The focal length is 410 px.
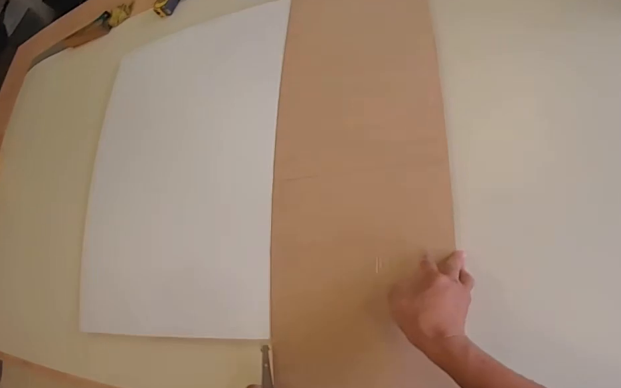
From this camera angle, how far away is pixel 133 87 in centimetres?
87.2

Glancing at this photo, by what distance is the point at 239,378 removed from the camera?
55.4 centimetres

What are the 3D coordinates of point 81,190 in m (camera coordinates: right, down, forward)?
(-0.520, -0.026, 0.820)

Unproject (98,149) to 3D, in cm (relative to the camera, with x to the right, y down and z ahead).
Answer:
(-48.6, -11.4, 83.8)

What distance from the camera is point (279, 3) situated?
820 millimetres

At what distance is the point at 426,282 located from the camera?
0.46 metres

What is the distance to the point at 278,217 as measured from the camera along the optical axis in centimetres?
64.7

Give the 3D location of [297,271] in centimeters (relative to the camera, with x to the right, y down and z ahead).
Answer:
(-2.0, 11.4, 60.6)

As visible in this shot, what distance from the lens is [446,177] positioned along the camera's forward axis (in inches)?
22.84

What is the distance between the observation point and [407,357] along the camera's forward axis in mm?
507

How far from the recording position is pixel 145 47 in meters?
0.93

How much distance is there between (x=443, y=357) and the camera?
0.39 metres
